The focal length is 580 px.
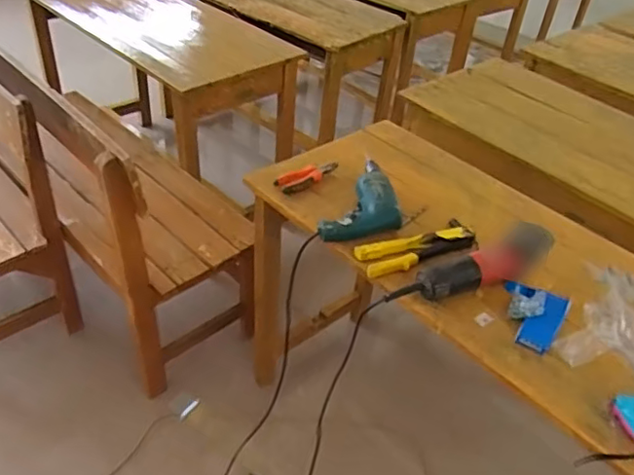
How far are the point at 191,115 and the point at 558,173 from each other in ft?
3.33

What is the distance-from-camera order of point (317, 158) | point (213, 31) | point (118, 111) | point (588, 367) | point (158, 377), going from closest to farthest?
point (588, 367) < point (317, 158) < point (158, 377) < point (213, 31) < point (118, 111)

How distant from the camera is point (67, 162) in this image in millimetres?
1703

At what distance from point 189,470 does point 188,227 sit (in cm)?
82.2

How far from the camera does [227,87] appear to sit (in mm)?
1763

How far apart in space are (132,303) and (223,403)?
66.2cm

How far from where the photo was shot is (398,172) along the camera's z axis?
1.40 meters

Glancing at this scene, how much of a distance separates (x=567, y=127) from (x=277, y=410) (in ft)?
3.68

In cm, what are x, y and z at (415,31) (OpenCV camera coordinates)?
(38.6, -80.8, 228.2)

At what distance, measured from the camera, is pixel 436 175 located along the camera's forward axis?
1.39 metres

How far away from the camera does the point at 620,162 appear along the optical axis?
145.8 centimetres

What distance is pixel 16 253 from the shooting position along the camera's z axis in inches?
58.54

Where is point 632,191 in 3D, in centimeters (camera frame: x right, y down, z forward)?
(74.3, -10.9, 138.3)

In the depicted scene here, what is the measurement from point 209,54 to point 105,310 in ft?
3.25

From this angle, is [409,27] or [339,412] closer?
[339,412]

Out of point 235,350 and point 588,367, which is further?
point 235,350

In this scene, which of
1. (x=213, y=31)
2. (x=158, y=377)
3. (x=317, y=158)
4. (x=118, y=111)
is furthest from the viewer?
(x=118, y=111)

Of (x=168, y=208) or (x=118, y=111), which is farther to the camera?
(x=118, y=111)

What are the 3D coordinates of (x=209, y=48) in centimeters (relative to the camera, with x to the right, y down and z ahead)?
(-39.9, -70.5, 215.7)

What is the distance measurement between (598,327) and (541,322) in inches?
3.92

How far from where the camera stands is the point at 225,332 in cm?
186.4

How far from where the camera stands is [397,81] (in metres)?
2.37

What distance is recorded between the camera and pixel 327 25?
208.0cm
